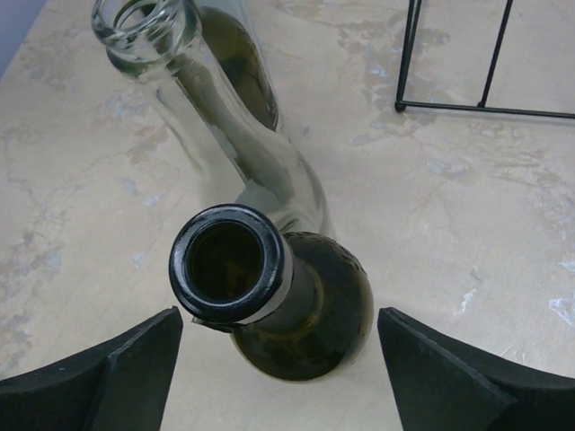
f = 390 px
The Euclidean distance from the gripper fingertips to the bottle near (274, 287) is 6.2 centimeters.
